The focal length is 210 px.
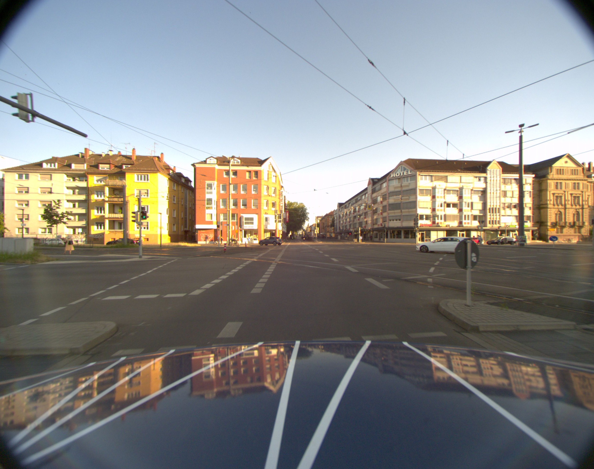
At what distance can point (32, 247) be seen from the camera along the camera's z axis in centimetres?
1284

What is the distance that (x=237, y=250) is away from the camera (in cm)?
2204

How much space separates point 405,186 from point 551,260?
3945cm

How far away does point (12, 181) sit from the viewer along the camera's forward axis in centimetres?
4237

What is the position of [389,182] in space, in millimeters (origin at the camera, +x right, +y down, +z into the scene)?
(22954, -13521, 52173)

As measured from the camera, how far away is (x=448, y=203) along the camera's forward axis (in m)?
52.2

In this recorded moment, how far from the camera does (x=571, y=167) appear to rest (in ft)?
170

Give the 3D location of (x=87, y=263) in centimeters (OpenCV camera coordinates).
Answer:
(-1228, 156, 1219)

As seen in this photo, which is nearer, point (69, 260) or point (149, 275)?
point (149, 275)

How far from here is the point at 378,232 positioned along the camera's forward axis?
5928 centimetres

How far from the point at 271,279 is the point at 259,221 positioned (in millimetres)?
39285

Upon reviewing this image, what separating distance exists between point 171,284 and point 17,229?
63648 mm

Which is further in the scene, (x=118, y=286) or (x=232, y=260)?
(x=232, y=260)

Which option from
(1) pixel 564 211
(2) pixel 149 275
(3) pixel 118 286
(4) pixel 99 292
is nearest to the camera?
(4) pixel 99 292

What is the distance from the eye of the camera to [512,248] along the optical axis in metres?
22.6

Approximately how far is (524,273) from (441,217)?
4643 cm

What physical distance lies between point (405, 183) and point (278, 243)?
116 ft

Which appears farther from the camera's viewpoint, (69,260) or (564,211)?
(564,211)

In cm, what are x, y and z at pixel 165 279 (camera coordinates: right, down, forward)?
(-512, 163, 802)

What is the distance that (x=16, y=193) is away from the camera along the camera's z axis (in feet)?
139

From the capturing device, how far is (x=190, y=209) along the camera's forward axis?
56.9m

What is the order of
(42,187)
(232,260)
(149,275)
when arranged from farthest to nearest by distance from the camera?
(42,187) → (232,260) → (149,275)

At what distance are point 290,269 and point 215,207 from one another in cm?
3983
